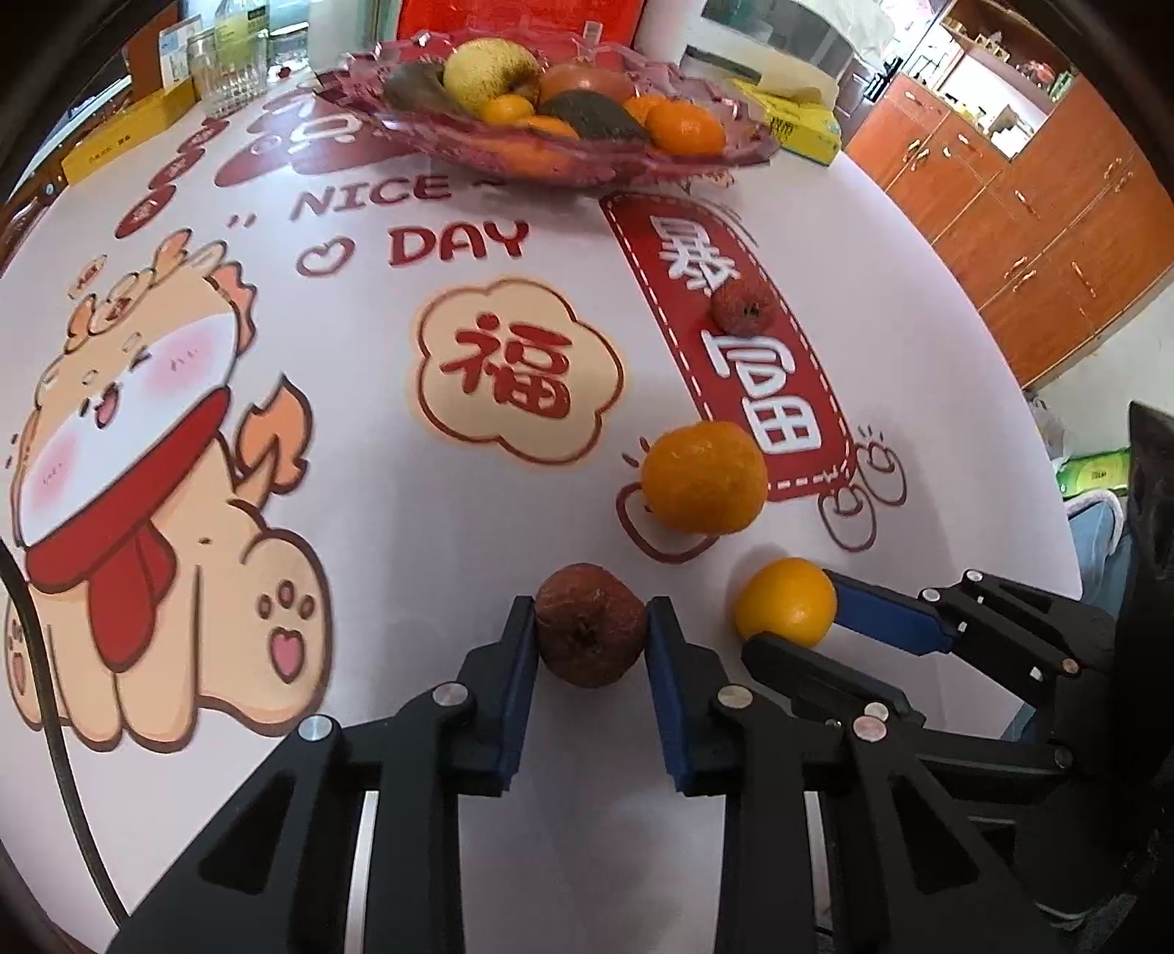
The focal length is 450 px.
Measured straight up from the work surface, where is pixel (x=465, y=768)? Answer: About 58 millimeters.
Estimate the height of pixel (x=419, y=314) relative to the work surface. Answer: About 0 millimeters.
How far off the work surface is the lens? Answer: About 138 millimeters.
